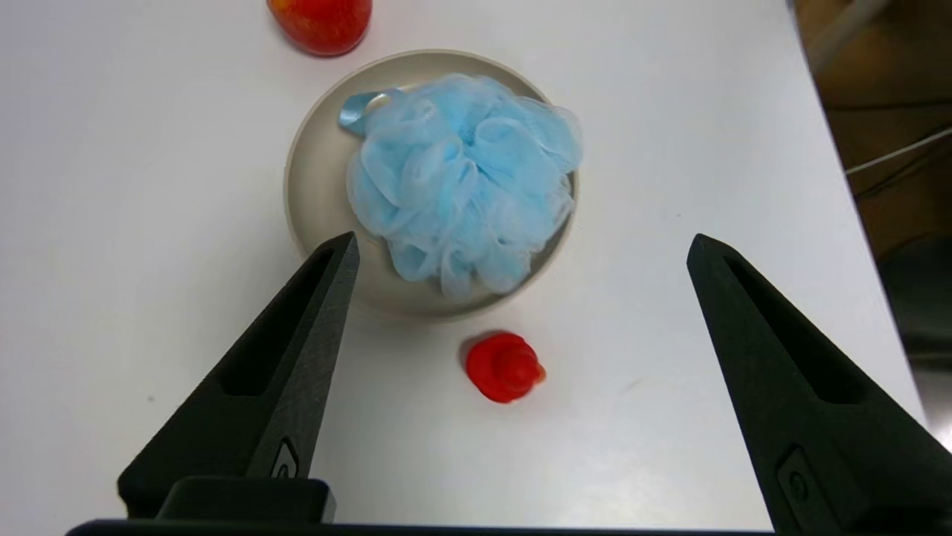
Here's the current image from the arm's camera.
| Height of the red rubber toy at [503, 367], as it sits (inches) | 1.6 |
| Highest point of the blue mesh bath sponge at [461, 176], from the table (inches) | 4.3 |
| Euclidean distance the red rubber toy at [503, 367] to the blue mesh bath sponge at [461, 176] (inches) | 4.9 |
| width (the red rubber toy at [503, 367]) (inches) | 1.8 |
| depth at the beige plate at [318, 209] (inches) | 14.7 |
